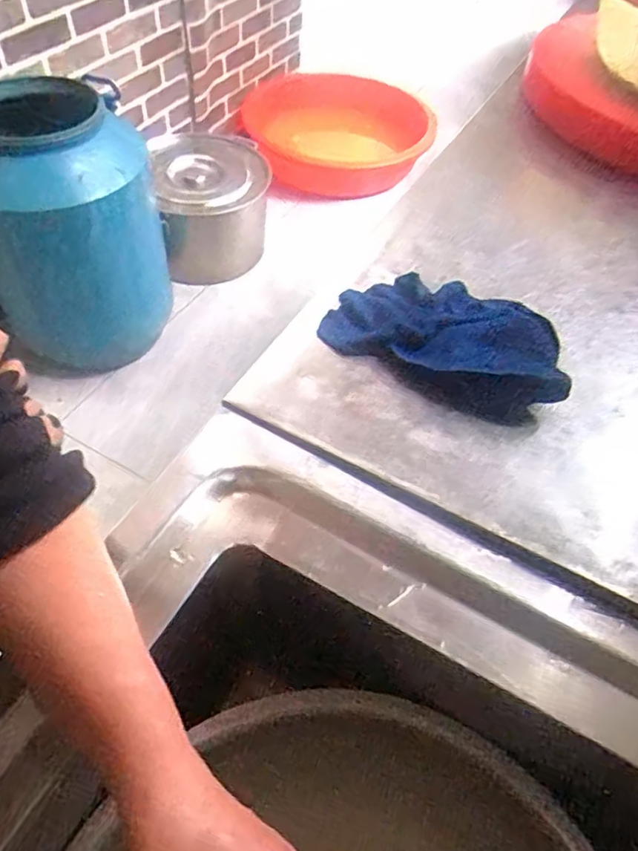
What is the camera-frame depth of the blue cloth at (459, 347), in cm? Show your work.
Edges: (327, 311), (569, 391)
Real size across the view ≈ 20.1 cm
Size in the image = √((569 − 327)² + (391 − 311)²) = 255 px
Focal length ≈ 580 px
Depth = focal length × real size / size in the image = 580 × 20.1 / 255 = 45.7 cm
